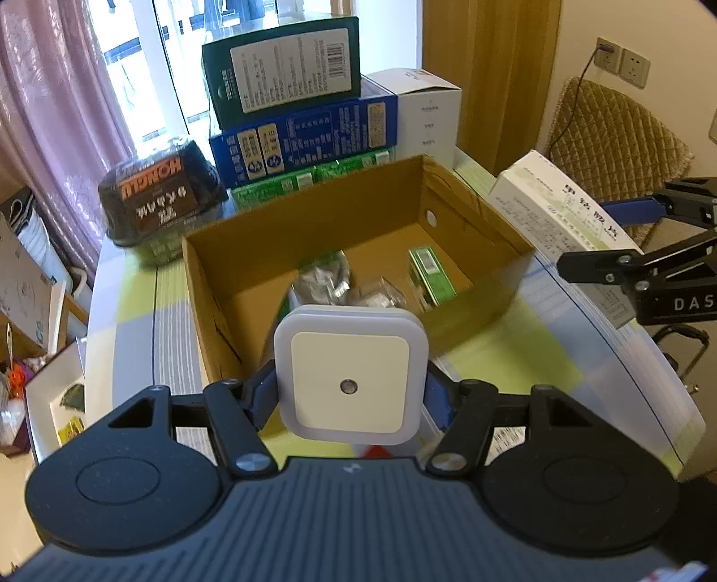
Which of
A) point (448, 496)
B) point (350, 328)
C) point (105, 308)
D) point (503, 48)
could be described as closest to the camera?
point (448, 496)

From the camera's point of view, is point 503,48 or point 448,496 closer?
point 448,496

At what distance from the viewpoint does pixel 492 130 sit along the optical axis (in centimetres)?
87.5

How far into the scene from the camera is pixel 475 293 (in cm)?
31.0

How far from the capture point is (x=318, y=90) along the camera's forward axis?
16.04 inches

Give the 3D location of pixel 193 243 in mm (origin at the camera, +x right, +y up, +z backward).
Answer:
(-196, 53, -374)

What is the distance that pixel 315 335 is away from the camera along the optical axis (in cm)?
11.9

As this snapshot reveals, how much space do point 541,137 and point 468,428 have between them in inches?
47.36

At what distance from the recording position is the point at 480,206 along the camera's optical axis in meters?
0.381

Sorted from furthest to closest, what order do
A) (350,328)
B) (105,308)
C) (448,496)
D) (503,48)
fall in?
(503,48) → (105,308) → (350,328) → (448,496)

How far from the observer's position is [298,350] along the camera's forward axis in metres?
0.120

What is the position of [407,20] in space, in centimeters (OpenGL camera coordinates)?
(11.8, 59.0, -56.2)

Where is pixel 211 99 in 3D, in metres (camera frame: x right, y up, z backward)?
(-0.186, 0.244, -0.360)

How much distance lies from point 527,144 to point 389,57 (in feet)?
2.081

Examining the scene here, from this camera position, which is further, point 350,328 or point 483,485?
point 350,328

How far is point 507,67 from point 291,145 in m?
0.703

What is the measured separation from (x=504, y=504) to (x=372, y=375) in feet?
0.255

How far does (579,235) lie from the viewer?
166mm

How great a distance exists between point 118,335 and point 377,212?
453 mm

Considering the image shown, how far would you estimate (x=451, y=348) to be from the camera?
39.8 cm

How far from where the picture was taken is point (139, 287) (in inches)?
19.46

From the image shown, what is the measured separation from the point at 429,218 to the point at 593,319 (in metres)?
0.307

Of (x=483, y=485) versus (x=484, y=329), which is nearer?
(x=483, y=485)
